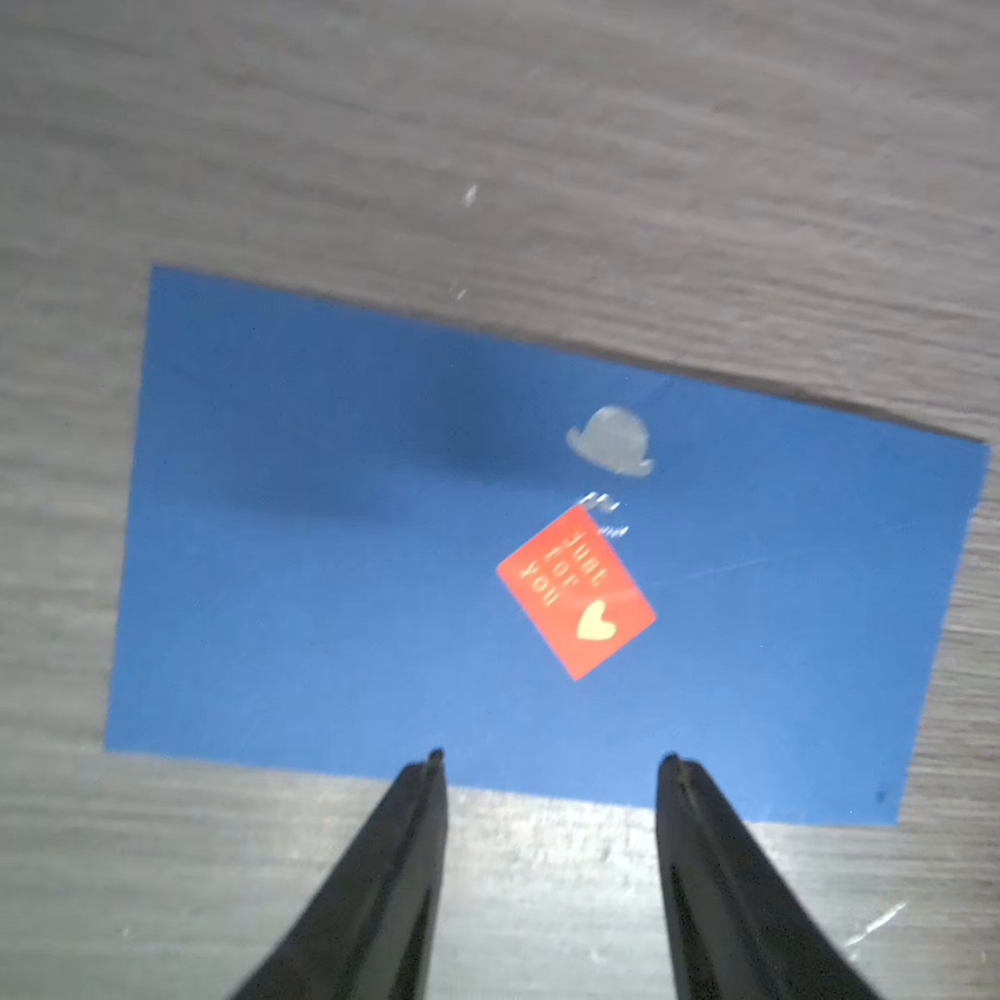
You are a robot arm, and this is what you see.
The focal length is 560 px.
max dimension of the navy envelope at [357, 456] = 21.8 cm
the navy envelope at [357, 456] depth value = 13.6 cm
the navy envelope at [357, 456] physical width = 10.9 cm
